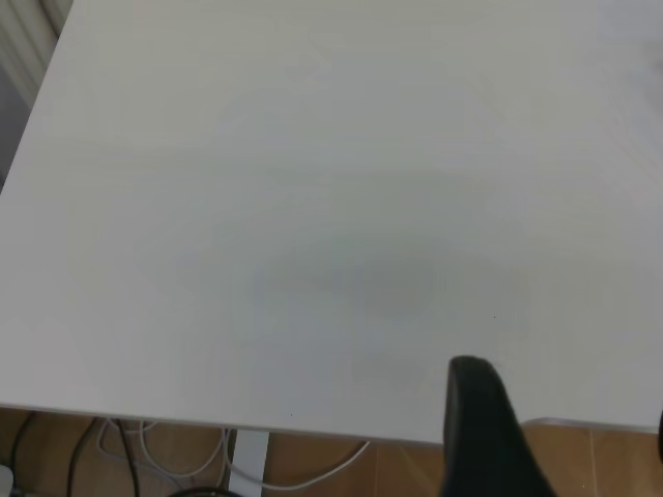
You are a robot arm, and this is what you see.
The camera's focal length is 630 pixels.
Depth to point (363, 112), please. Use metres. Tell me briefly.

Point (363, 112) has a depth from the camera of 0.562 metres.

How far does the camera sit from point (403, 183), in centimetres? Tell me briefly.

In this image, the depth of point (403, 183) is roughly 52.7 centimetres.

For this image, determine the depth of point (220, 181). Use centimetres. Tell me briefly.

The distance between the lens and point (220, 181) is 53.0 centimetres.

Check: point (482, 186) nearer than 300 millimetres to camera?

nope

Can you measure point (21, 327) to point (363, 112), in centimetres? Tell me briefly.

In the real scene, point (21, 327) and point (363, 112) are separated by 32.5 centimetres, point to point.

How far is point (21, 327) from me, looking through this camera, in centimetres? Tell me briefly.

Seen from the camera, point (21, 327) lies at a depth of 47.1 centimetres.

